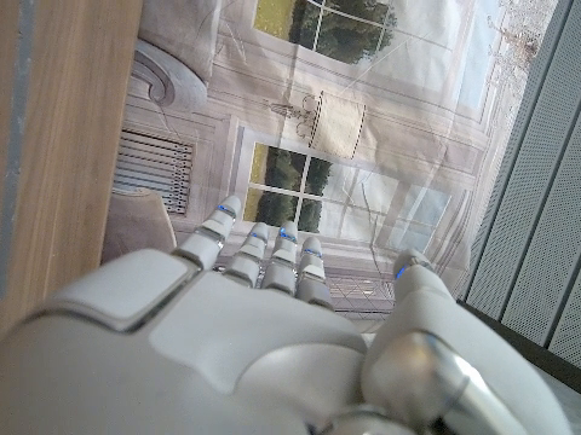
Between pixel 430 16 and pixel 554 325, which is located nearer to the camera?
pixel 430 16

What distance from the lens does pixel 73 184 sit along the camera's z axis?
1.232ft

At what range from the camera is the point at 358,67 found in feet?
1.898

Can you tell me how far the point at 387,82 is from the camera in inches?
23.09

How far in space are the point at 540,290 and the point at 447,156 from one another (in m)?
0.978

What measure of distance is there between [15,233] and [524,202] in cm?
172.3

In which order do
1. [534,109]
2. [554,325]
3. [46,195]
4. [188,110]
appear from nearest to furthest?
[46,195] → [188,110] → [554,325] → [534,109]

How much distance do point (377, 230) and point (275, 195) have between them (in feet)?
0.939

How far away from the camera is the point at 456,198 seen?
675 millimetres

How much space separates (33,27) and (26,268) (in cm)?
23.3

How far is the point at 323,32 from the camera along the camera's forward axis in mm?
556

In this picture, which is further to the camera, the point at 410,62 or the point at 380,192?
the point at 380,192

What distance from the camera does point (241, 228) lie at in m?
0.615

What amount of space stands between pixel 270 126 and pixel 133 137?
269 millimetres

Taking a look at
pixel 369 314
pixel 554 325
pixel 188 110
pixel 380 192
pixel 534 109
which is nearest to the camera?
pixel 188 110

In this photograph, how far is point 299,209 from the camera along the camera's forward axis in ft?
2.115

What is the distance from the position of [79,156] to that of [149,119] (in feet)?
0.601

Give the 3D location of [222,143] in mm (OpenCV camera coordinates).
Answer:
(-143, -143, 572)

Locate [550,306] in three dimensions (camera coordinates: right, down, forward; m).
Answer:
(1.098, 0.349, 1.105)

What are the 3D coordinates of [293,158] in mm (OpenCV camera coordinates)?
(7, -122, 615)

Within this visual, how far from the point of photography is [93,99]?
0.384 meters

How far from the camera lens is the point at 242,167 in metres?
0.591

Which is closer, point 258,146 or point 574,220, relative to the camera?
point 258,146
